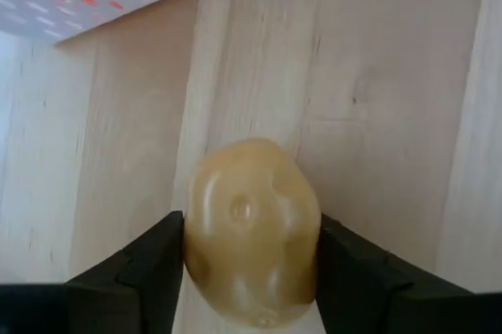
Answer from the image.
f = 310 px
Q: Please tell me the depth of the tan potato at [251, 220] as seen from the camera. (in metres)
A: 0.080 metres
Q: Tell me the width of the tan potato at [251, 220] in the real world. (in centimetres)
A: 3.7 centimetres
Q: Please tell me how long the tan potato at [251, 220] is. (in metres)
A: 0.051 metres
